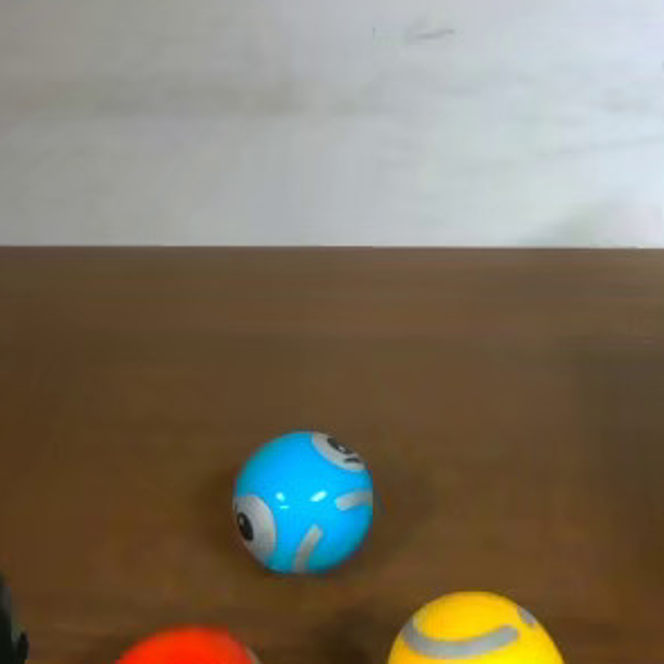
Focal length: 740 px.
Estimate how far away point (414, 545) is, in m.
0.335
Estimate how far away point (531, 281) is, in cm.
56.7
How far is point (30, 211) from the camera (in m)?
0.656
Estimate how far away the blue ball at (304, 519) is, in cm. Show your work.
Real size ≈ 5.7 cm
Opposite edges: (304, 432), (304, 572)
Size in the image = 572 - 432 = 140 px
Distance = focal length · real size / size in the image = 740 · 5.7 / 140 = 30.1 cm
